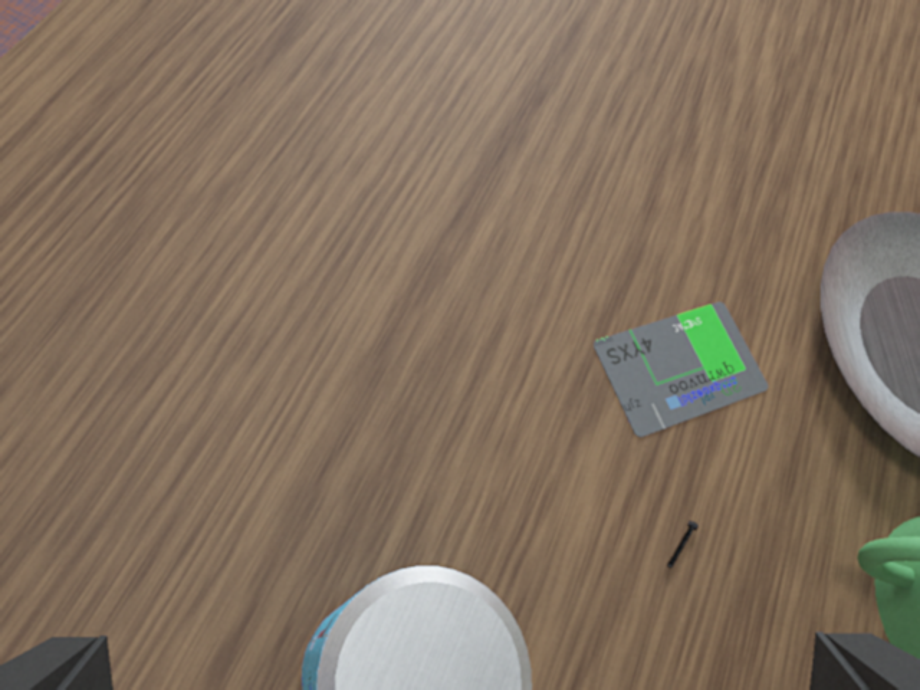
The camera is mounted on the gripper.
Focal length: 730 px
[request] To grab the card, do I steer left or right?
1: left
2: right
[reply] 2
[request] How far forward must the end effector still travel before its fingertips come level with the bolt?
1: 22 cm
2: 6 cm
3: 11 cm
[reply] 1
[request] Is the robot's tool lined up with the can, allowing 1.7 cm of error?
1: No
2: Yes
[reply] 1
